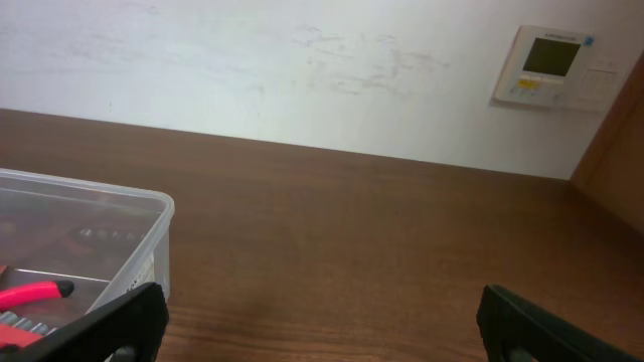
Tell me how far into the scene point (246, 145) sits, measured from the camera. Report lengths in meters. Round it.

Around 0.59 m.

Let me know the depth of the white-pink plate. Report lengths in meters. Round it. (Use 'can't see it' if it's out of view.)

can't see it

Camera-to-point (378, 128) range in meters? Round it.

The depth is 0.61 m.

